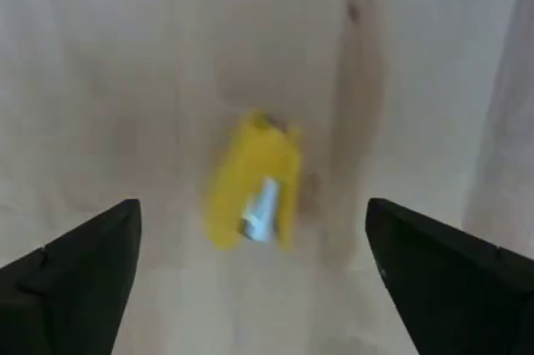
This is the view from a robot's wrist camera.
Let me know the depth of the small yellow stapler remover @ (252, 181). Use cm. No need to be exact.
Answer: 11 cm
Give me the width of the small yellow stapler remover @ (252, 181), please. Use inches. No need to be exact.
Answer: 1 in
